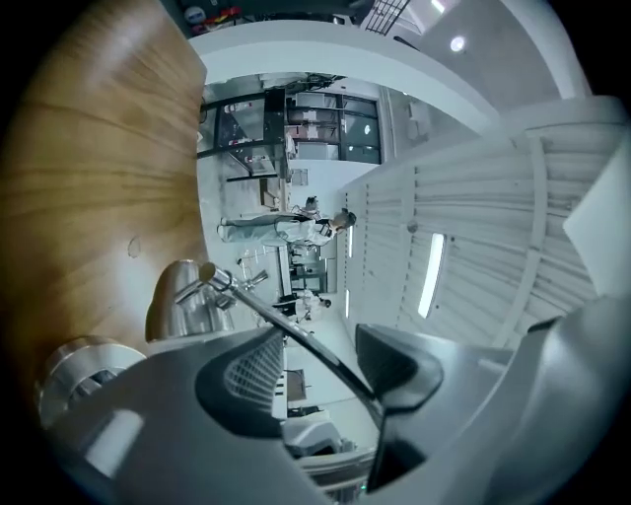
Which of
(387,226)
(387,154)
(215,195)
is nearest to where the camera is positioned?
(215,195)

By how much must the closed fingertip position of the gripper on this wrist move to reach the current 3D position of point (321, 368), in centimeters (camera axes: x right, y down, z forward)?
(8.9, 321.4, 345.4)

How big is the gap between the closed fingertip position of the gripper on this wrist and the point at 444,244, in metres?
1.887

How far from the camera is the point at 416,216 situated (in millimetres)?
2124

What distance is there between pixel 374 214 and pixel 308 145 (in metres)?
4.009

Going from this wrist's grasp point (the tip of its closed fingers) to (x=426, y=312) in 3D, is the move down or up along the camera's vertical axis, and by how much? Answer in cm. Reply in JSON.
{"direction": "down", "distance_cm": 71.1}

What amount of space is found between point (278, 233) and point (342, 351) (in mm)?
4248

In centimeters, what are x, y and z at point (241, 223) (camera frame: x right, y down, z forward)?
(-90.8, -34.5, 161.0)

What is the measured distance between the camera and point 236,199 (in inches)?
77.40

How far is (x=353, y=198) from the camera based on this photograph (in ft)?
14.914

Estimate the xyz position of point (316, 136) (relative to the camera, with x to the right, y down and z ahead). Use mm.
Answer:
(-58, -4577, 4967)

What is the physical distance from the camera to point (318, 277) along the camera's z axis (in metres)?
5.911

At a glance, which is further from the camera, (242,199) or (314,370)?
(314,370)

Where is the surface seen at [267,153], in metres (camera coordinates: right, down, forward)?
(-0.403, -0.790, 1.016)

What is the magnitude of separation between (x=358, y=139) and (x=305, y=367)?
8.302 m

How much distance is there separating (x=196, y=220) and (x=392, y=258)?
3.158 m

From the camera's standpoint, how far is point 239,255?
6.651 feet

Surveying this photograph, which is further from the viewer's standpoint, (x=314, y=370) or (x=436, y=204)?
(x=314, y=370)

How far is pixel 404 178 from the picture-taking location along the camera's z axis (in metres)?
2.170

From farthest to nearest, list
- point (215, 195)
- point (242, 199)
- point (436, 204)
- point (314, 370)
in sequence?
point (314, 370) > point (242, 199) > point (436, 204) > point (215, 195)

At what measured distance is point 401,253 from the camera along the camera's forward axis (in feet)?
7.959

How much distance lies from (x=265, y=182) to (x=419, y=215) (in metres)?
3.364

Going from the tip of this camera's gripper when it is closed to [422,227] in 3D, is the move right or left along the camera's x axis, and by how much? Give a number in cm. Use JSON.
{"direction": "right", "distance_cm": 160.9}

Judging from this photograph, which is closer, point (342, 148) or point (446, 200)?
point (446, 200)

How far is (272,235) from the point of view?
5.238ft

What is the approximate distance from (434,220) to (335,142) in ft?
17.138

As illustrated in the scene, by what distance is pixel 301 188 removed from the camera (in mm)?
5028
